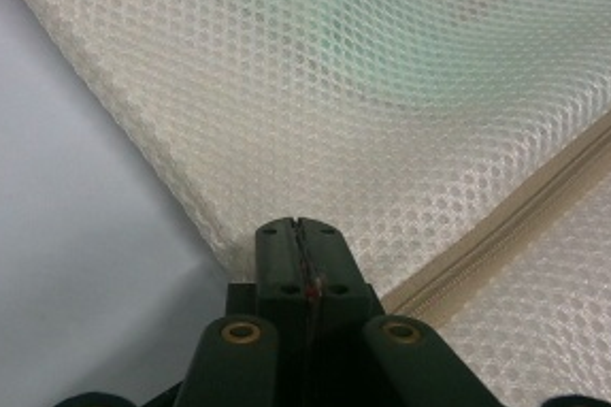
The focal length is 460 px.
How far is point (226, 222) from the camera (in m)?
0.105
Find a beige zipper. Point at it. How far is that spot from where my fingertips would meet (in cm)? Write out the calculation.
Where the fingertips would meet: pixel (292, 253), depth ≈ 11.2 cm
Beige zipper: pixel (431, 295), depth ≈ 10.3 cm
Forward = object depth − fingertip depth = 10.3 − 11.2 = -0.9 cm
Right of the fingertips ≈ 3.0 cm
Down from the fingertips ≈ 0.9 cm
Total distance = √(forward² + right² + down²) = √((-0.9)² + 3.0² + 0.9²) = 3.3 cm
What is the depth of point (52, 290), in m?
0.106
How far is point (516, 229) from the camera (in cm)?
11.9
